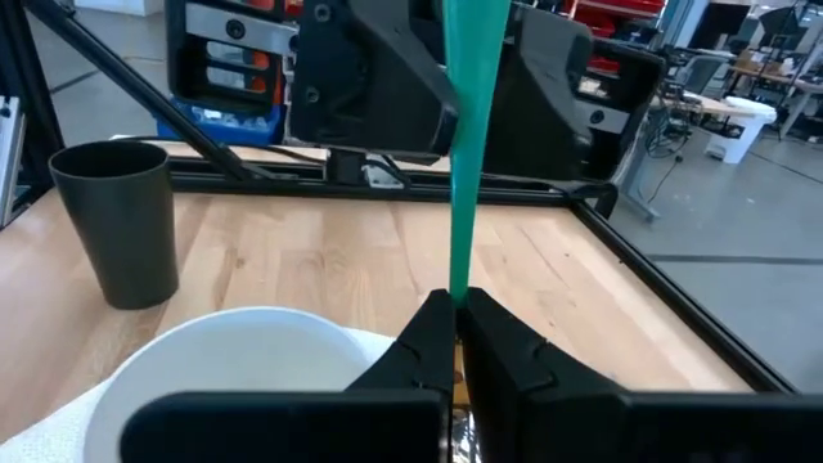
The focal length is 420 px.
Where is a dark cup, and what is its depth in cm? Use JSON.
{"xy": [112, 179], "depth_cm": 29.2}
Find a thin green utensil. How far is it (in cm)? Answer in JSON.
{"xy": [476, 18], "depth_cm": 8.3}
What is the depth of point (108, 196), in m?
0.298
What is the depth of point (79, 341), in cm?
32.4
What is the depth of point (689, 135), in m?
4.258
